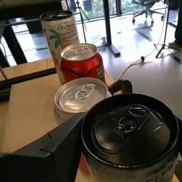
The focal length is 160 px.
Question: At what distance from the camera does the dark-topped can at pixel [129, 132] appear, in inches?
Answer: 3 in

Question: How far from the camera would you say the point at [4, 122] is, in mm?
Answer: 403 mm

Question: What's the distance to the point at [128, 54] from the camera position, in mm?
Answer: 2215 mm

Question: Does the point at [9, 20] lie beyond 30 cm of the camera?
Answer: Yep

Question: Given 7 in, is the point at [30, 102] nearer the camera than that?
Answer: Nope

